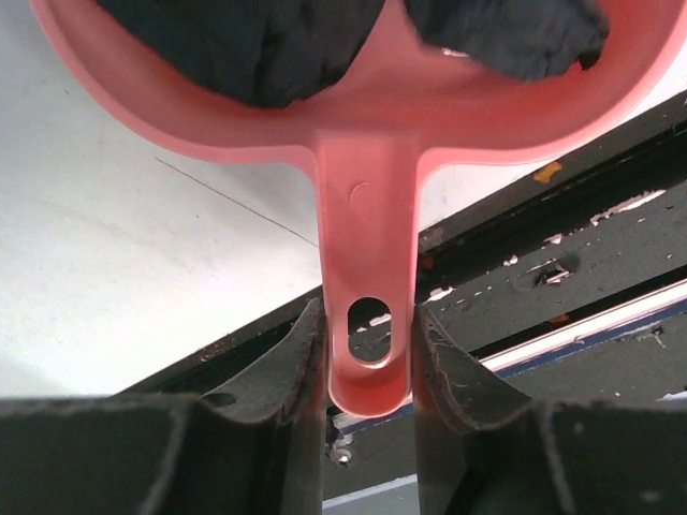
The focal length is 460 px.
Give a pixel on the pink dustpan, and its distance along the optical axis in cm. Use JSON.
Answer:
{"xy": [369, 215], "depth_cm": 12.1}

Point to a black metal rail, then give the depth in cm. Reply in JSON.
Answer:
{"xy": [622, 215], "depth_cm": 15.1}

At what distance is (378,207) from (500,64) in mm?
46

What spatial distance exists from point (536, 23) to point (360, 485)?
0.862ft

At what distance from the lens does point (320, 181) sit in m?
0.116

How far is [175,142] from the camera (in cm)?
11.0

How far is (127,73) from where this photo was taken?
0.362 feet

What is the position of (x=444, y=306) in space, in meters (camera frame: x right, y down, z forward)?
(0.041, 0.020, 0.184)

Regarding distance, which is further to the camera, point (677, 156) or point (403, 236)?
point (677, 156)

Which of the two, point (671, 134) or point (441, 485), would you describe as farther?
point (671, 134)

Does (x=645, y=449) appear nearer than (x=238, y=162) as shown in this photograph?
Yes

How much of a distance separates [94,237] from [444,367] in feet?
0.469

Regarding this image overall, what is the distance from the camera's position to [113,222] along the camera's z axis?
0.172 metres

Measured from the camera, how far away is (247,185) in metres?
0.158

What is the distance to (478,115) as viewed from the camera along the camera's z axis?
117 millimetres

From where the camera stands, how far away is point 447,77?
0.120m

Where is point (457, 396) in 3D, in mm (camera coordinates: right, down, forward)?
(19, 24, 77)

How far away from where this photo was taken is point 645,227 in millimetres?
154
